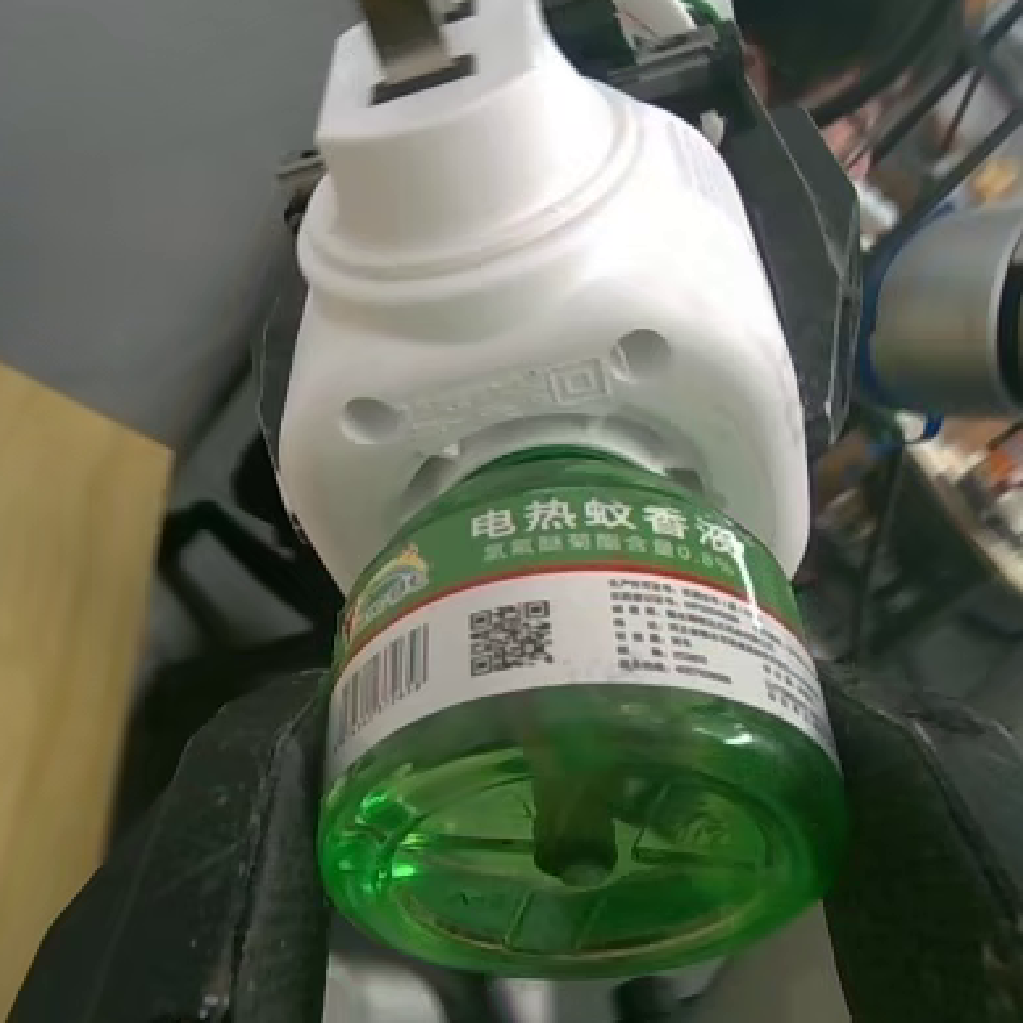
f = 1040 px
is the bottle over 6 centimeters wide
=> no
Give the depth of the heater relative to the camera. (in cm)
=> about 9.1 centimeters
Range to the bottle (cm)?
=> about 7.2 centimeters
